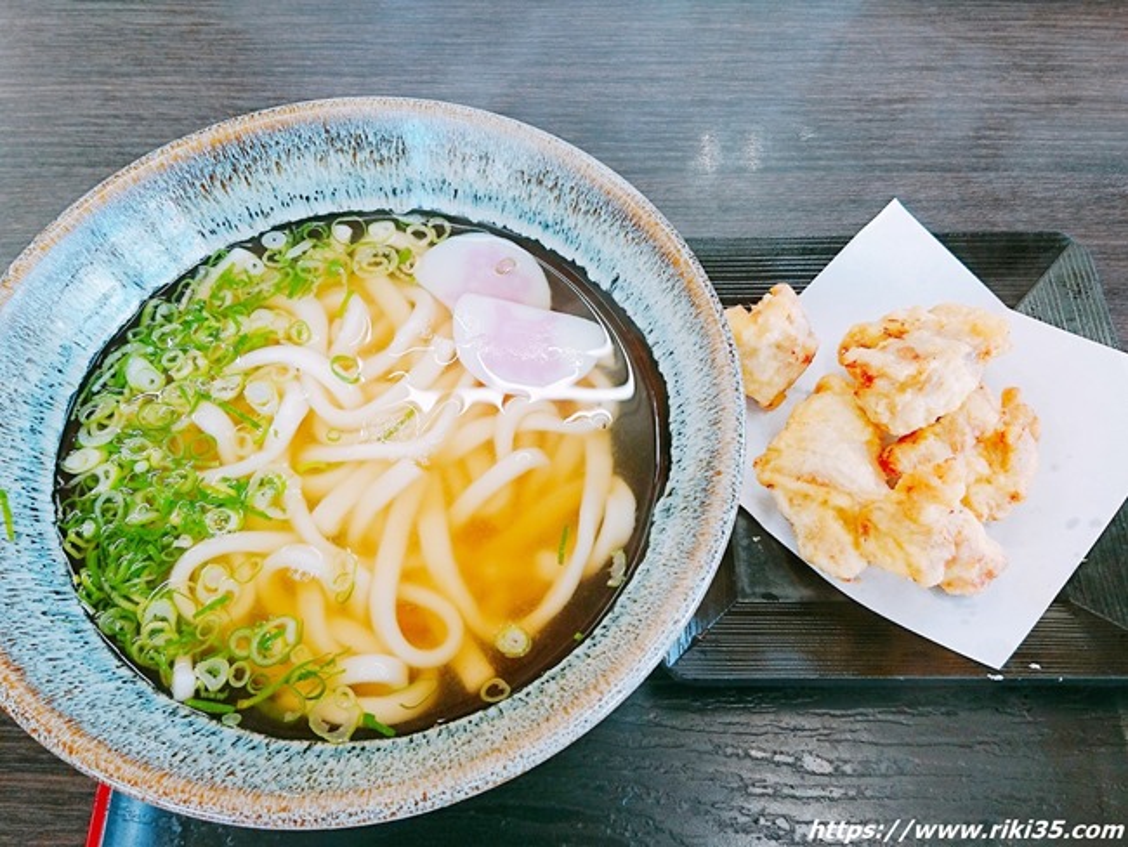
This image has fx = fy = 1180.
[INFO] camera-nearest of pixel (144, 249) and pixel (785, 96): Pixel (144, 249).
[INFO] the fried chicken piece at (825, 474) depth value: 37.3 centimetres.
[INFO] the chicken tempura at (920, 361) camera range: 37.8 centimetres.
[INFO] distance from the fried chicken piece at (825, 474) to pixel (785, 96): 20.2 centimetres.
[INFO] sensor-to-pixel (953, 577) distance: 35.9 centimetres.
